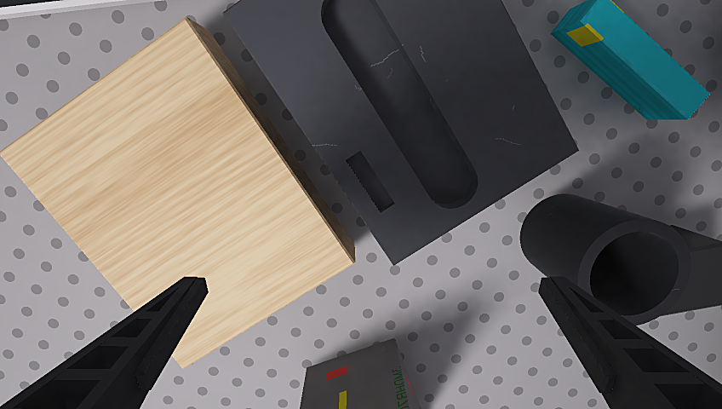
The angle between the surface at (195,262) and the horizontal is 0 deg.
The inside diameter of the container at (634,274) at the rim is 0.031 meters.
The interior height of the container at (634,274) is 0.043 meters.
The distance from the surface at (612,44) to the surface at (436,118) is 0.075 meters.
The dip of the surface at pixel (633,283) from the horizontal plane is 89 deg.
